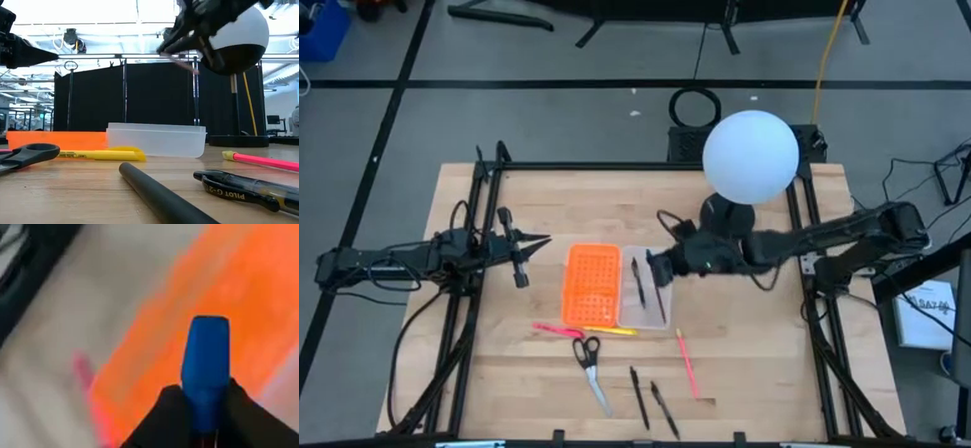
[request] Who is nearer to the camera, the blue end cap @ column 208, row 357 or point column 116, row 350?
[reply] The blue end cap @ column 208, row 357 is closest.
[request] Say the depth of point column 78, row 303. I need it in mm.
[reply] Close to 484 mm.
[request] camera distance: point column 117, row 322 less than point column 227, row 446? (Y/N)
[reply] N
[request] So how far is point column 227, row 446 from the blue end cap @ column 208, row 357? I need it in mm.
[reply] It's about 22 mm.
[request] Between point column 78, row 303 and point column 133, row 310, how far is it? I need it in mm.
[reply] 90 mm
